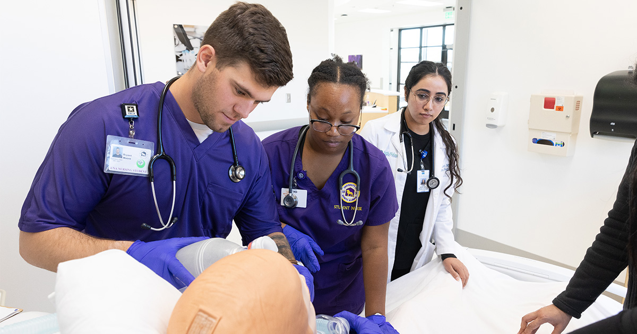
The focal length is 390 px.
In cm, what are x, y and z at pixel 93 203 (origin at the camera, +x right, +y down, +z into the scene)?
(-54, 9, 93)

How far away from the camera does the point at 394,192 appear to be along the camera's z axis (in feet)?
4.50

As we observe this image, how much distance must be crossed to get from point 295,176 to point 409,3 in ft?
28.0

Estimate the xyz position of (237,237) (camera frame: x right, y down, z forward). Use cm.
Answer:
(-68, 58, 323)

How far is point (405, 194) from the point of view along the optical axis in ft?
5.91

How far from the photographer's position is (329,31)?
4.27 m

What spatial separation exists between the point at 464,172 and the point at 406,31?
916cm

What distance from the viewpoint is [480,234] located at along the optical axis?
305cm

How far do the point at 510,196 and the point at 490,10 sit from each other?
4.41ft

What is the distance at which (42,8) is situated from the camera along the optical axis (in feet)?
4.36

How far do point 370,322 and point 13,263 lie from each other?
128 centimetres

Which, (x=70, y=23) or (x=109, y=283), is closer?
(x=109, y=283)

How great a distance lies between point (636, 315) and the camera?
54 centimetres

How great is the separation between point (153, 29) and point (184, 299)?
10.6 ft

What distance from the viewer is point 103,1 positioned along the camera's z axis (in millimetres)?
1533

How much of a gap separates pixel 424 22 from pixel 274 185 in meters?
10.2

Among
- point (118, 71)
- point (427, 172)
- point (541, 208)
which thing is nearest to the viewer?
point (427, 172)

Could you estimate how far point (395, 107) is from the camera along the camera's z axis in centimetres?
664

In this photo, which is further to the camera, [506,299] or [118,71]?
[118,71]

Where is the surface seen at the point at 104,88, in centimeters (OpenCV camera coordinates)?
(-85, -31, 154)

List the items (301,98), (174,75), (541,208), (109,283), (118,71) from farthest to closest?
(301,98), (174,75), (541,208), (118,71), (109,283)

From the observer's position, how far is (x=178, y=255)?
2.62 ft

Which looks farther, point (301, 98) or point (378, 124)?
point (301, 98)
